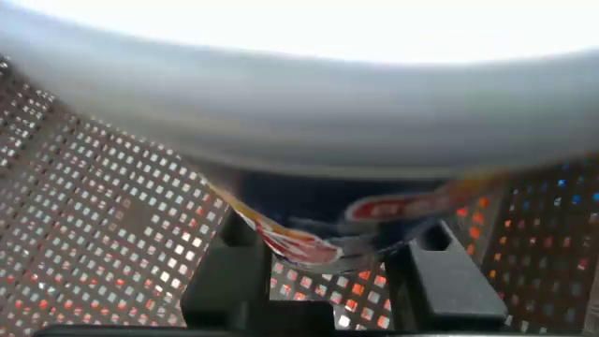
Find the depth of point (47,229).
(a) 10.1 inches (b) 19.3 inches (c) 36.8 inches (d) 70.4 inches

(a) 10.1 inches

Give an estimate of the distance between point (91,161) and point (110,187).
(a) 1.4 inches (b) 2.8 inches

(a) 1.4 inches

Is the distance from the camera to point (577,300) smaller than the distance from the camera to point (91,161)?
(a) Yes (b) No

(a) Yes

